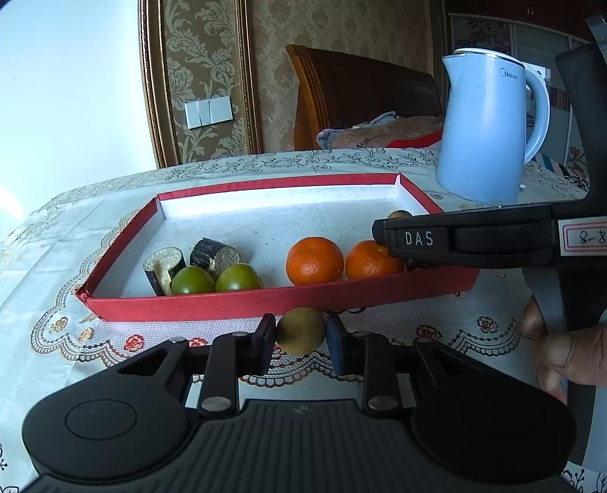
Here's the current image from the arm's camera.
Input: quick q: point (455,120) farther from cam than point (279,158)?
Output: No.
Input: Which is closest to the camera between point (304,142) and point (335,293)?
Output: Point (335,293), by the look of it.
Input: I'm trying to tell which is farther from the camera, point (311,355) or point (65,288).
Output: Point (65,288) is more distant.
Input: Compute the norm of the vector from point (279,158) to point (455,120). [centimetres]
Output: Straight line: 34.7 cm.
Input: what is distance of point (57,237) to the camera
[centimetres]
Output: It's roughly 33.8 cm from the lens.
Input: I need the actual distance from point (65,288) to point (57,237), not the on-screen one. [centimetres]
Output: approx 18.8 cm
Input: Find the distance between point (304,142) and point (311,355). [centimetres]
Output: Somewhere around 116.5 cm.
